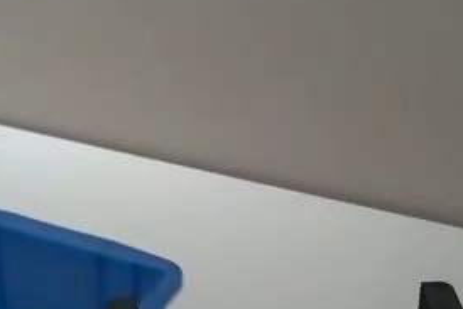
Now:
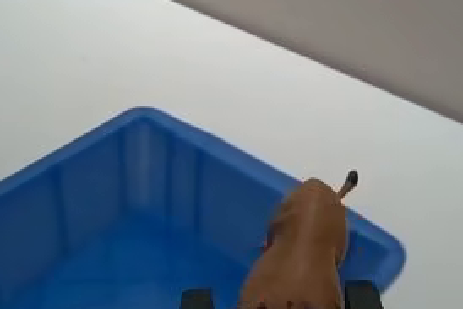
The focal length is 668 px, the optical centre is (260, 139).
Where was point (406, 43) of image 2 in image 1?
[186, 119]
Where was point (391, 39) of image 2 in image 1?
[173, 118]
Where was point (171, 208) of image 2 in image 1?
out of view
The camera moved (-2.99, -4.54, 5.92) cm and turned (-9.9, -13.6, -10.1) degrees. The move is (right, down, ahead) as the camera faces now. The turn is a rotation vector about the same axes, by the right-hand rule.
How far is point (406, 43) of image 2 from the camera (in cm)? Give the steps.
Same point in image 1: (186, 119)
Lens distortion: small
Corrected for the turn = (186, 119) rotated by (9.9, 13.6, 10.1) degrees = (360, 3)
Shift in x = 360 − 406 = -46 px
Pixels from centre = 360 − 260 = 100 px
Depth = (focal length × move right − pixels from centre × move ahead) ÷ shift = (668 × (-2.99) − 100 × 5.92) ÷ (-46) = (-1997.32 − 592) ÷ (-46) = -2589.32 ÷ (-46) = 56.3 cm
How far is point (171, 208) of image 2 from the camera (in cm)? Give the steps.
Same point in image 1: out of view, so can't triangulate
Depth ≈ 40.6 cm
